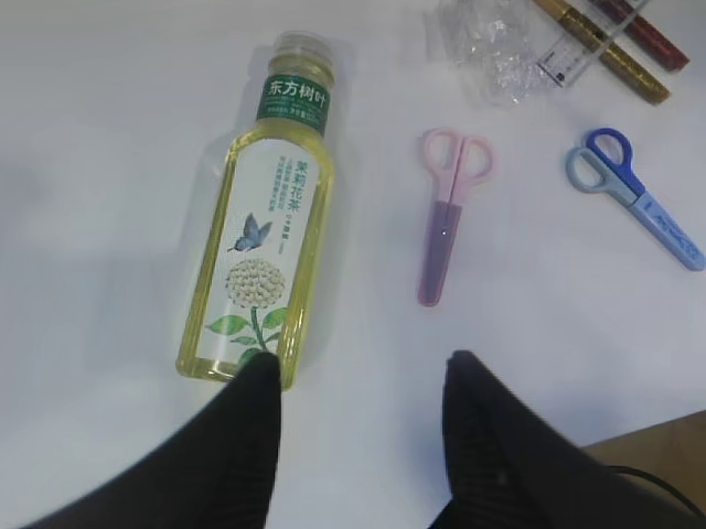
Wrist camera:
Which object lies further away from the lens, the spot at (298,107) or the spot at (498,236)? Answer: the spot at (498,236)
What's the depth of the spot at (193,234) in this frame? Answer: 13.0in
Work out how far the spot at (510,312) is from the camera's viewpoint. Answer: 14.0in
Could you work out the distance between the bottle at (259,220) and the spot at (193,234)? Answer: 2.9in
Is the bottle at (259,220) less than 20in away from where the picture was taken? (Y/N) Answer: Y
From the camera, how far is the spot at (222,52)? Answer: 14.1in
